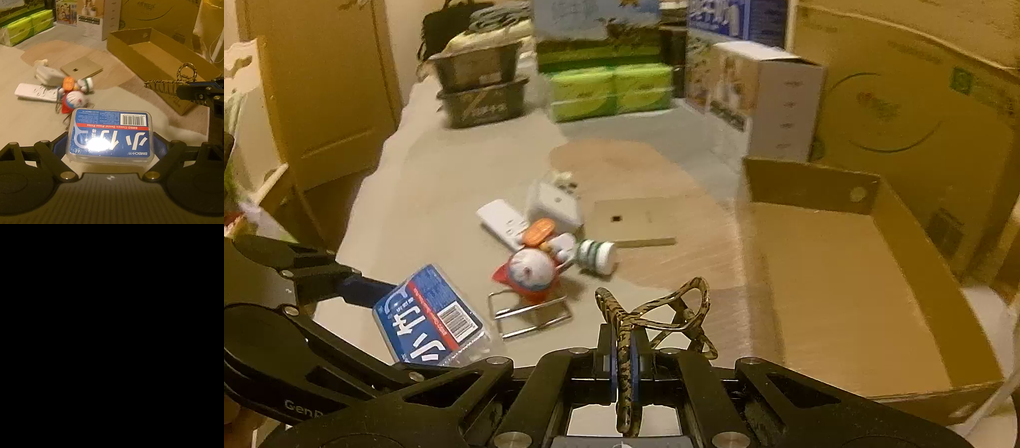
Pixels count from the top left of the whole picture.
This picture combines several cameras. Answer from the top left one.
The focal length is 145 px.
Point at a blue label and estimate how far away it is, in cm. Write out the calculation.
Pixel: (110, 133)
Edge pixels: (72, 131), (149, 136)
Size in pixels = √((149 - 72)² + (136 - 131)²) = 77 px
Actual size ≈ 7.1 cm
Depth = focal length · actual size / size in pixels = 145 · 7.1 / 77 = 13.4 cm
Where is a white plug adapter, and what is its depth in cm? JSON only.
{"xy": [48, 75], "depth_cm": 29.0}
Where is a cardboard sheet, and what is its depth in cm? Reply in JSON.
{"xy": [81, 68], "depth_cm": 38.5}
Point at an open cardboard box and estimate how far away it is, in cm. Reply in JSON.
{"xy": [130, 34], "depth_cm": 49.5}
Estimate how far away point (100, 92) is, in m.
0.340
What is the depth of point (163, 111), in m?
0.315
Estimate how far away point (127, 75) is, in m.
0.393
